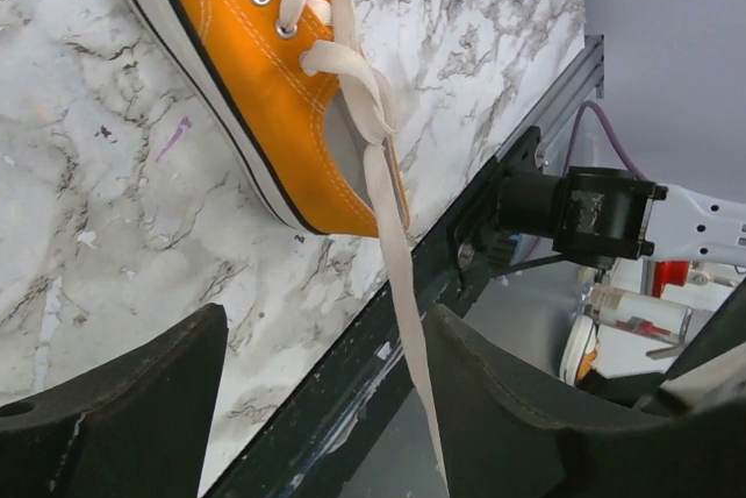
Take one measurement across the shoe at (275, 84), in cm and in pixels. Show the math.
True size ≈ 7.8 cm
Edge pixels: (219, 122), (355, 31)
Size in pixels = √((355 − 219)² + (122 − 31)²) = 164 px
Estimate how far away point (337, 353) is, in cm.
38.1
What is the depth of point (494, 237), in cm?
52.2
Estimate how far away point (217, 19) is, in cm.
20.5
